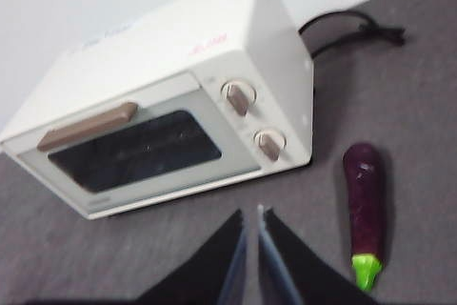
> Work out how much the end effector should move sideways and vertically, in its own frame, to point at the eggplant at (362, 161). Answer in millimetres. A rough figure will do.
right by 113 and down by 119
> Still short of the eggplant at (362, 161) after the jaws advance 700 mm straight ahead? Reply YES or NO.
NO.
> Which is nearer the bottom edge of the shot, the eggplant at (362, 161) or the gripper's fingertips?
The gripper's fingertips.
